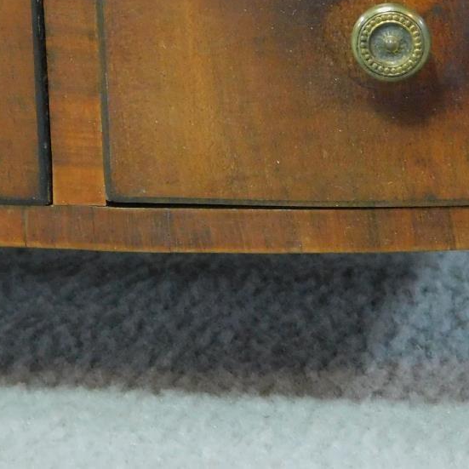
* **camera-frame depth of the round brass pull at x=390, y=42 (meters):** 0.493
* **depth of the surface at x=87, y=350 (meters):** 0.633
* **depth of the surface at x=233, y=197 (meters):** 0.509
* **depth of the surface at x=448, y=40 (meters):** 0.495
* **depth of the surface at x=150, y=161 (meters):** 0.509
